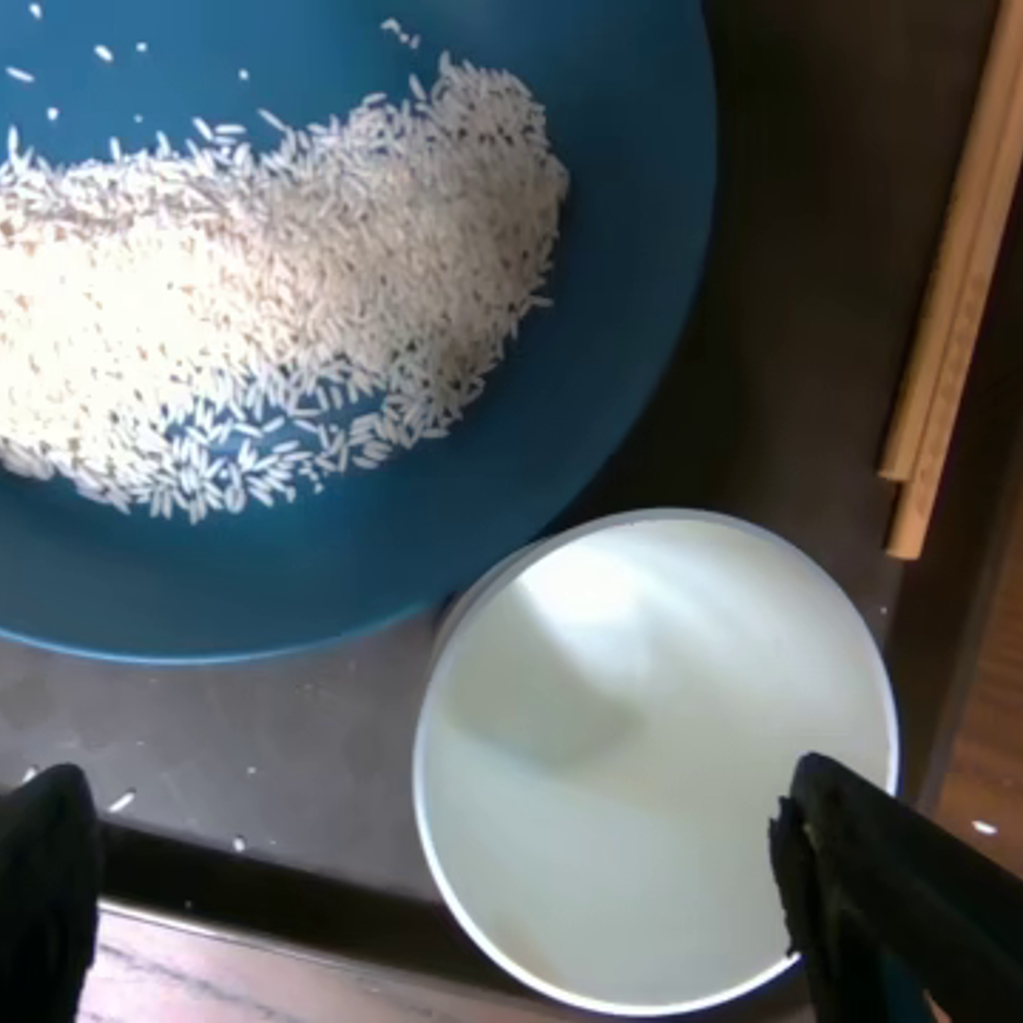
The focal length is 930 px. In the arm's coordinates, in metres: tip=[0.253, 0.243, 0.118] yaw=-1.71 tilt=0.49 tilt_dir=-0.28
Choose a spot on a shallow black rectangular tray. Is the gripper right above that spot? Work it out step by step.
Shallow black rectangular tray: at (265, 853)
Going straight down, the gripper lands at: (401, 753)
Gap right in the picture ~ -0.028 m
Gap up in the picture ~ -0.041 m
Picture right, in the arm's axes = (cos(yaw), sin(yaw)) = (cos(-1.71), sin(-1.71)) = (-0.139, -0.990)
Picture up, in the arm's axes = (-sin(yaw), cos(yaw)) = (0.990, -0.139)
Move = gap right * picture right + gap up * picture up = -0.028 * (-0.139, -0.990) + (-0.041) * (0.990, -0.139) = (-0.037, 0.033) m
New position = tip + move = (0.253, 0.243) + (-0.037, 0.033) = (0.216, 0.276) m
Length of the move = sqrt((-0.037)**2 + 0.033**2) = 0.050 m
Lined up (within 0.02 m)? 0.050 >= 0.02, so no
